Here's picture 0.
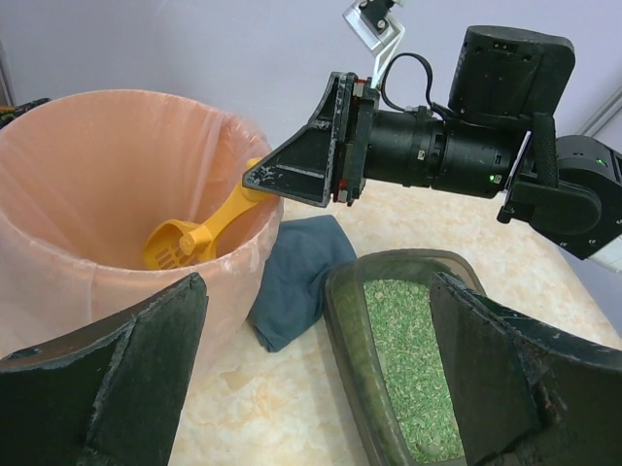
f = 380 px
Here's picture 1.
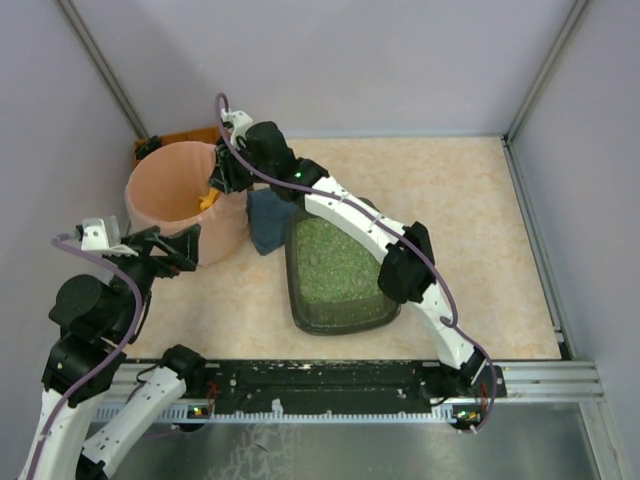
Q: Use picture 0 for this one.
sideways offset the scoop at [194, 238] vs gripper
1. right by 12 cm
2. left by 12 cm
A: 2
